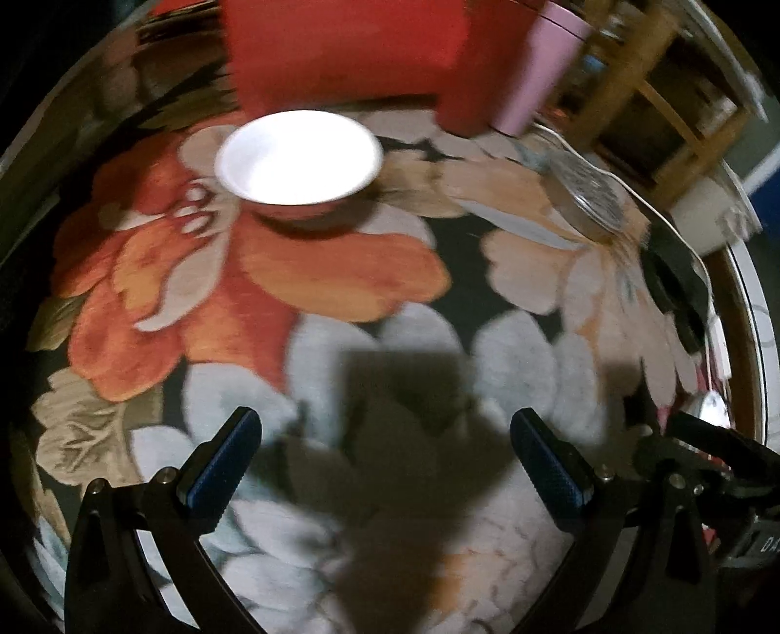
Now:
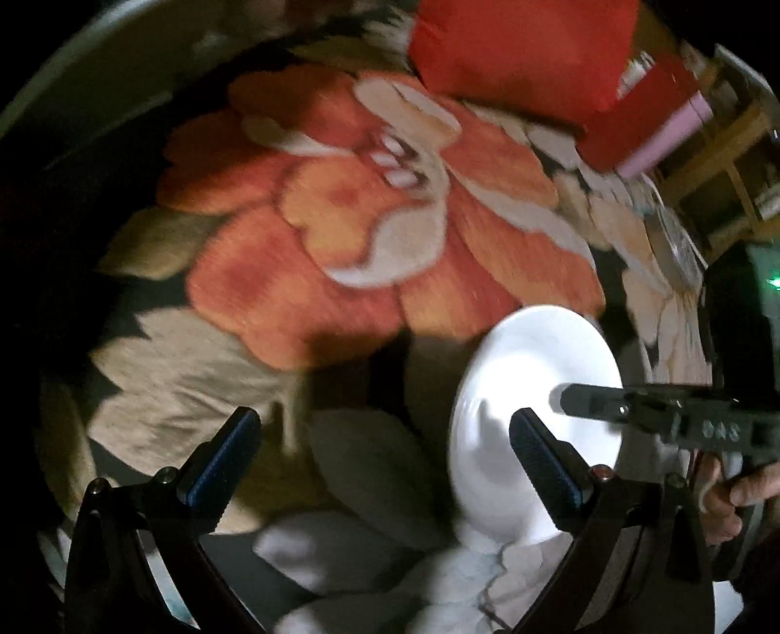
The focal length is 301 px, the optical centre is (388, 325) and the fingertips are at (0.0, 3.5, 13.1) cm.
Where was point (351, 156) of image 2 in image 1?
[161, 218]
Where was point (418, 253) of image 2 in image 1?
[197, 290]
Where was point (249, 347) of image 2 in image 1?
[97, 388]
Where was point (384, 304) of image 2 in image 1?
[170, 340]
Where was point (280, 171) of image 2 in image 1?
[115, 249]
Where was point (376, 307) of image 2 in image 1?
[164, 345]
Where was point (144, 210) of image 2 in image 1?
[44, 301]
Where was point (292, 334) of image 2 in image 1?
[117, 375]
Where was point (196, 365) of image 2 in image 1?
[76, 405]
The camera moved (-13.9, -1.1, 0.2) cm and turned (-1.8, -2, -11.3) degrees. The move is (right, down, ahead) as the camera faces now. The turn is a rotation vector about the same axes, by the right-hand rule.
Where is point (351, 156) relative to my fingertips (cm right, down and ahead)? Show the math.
In image 1: (161, 218)
Lens distortion: too large to triangulate
Depth: about 19.1 cm
Right of the camera: about -2.7 cm
Down from the camera: about -12.1 cm
Offset = (right, down, depth) - fingertips = (-2.7, -12.1, 19.1) - (0.0, 3.5, 13.1) = (-2.7, -15.6, 6.0) cm
Is that point where the fingertips would close? no
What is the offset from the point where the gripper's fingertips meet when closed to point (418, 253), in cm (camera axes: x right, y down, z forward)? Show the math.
In image 1: (197, 290)
Lens distortion: too large to triangulate
Depth: about 18.1 cm
Right of the camera = (x - centre x) * depth / focal length = (418 - 388) * 18.1 / 301 = 1.8 cm
Down from the camera = (y - centre y) * depth / focal length = (253 - 325) * 18.1 / 301 = -4.3 cm
Offset = (right, down, depth) - fingertips = (1.8, -4.3, 18.1) - (0.0, 3.5, 13.1) = (1.8, -7.8, 5.0) cm
Is that point where the fingertips would close? no
